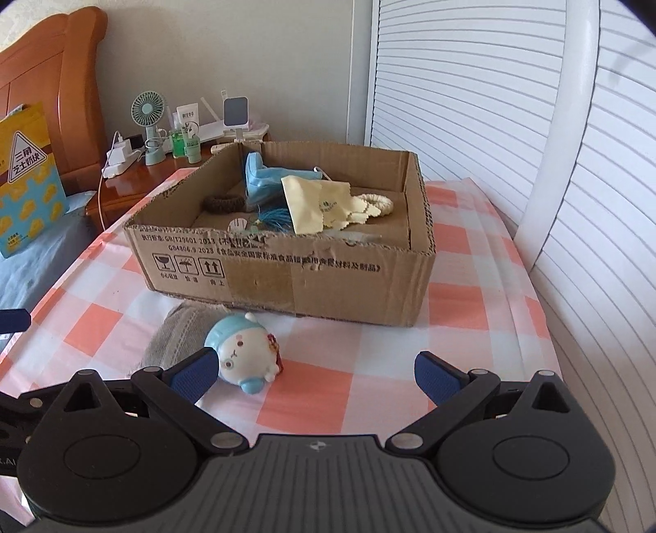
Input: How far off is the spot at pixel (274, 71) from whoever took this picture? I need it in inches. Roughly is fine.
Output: 31 inches
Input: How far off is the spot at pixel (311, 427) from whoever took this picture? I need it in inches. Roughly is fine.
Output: 7 inches
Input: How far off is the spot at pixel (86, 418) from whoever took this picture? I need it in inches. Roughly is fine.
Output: 2 inches
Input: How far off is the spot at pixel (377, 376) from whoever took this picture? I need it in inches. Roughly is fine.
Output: 8 inches
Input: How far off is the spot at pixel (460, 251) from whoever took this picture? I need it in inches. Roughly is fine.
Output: 13 inches
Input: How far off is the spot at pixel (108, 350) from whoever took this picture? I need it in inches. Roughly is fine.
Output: 9 inches
